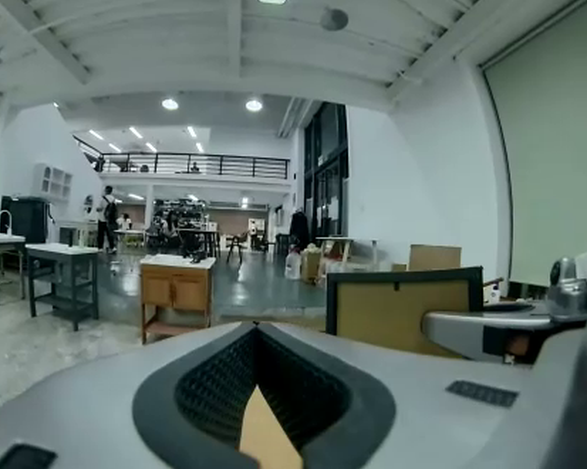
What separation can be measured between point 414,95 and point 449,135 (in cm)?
74.0

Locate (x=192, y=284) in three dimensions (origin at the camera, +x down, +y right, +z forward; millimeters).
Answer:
(428, -812, 1625)

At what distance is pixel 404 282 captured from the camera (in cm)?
19.8

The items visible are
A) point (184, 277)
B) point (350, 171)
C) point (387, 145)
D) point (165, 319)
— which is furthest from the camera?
point (350, 171)

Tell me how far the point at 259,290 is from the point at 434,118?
289.6 centimetres

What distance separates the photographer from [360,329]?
8.72 inches

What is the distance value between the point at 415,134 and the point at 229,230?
495.7cm

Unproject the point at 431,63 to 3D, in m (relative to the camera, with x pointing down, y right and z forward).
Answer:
(-1.661, 1.467, 1.672)

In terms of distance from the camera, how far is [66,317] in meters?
1.464

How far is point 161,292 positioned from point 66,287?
1207 mm

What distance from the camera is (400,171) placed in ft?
8.275

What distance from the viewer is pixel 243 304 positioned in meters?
2.278

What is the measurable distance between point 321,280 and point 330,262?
1.362 feet

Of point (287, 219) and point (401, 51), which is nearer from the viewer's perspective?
point (401, 51)

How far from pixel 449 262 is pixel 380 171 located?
156.9cm

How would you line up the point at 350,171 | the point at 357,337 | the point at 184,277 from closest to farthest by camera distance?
the point at 357,337 → the point at 184,277 → the point at 350,171

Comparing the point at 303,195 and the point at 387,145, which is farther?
the point at 303,195

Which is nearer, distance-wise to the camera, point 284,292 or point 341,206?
point 284,292

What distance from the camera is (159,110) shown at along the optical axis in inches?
156.31

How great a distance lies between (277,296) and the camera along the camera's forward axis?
8.796 feet

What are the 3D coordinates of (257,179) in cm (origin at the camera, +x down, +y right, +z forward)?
(-144.7, -91.7, 550.9)

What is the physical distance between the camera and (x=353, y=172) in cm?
361.5

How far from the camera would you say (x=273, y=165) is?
564.4 centimetres
